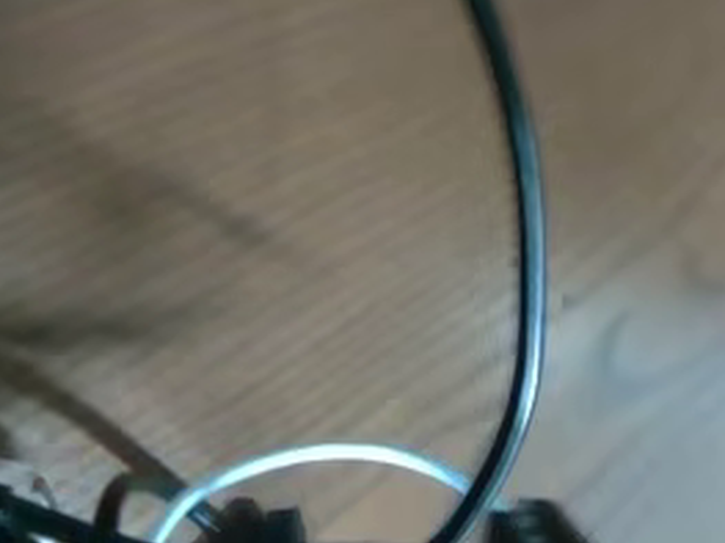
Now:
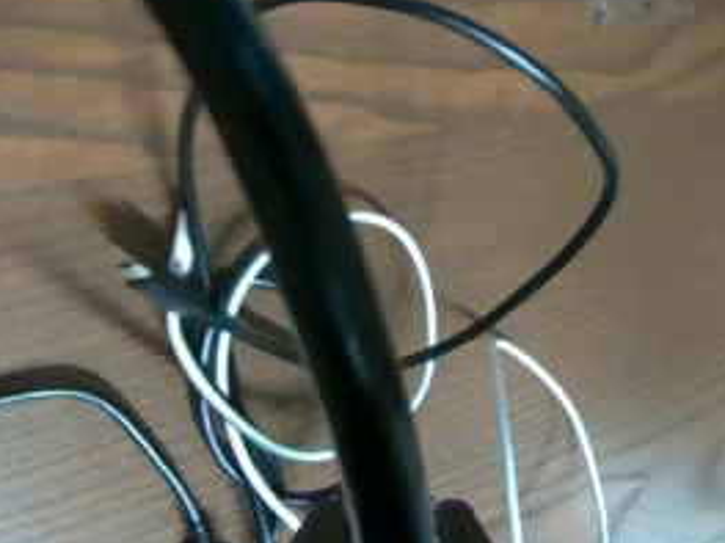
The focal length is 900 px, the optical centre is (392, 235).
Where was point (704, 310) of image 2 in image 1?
[576, 139]
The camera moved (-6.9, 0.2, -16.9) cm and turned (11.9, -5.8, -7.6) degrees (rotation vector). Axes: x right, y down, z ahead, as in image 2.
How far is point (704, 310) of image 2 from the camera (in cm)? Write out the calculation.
In image 1: (576, 139)
Lens distortion: small
Without the rotation = (576, 139) rotated by (-11.9, 5.8, 7.6) degrees = (673, 358)
Disparity in y = 358 - 310 = 48 px
Pixels from centre = 358 - 235 = 123 px
Depth = (focal length * move down - pixels from centre * move ahead) / disparity = (900 * 0.2 - 123 * (-16.9)) / 48 = (180 - (-2078.7)) / 48 = 2258.7 / 48 = 47.1 cm
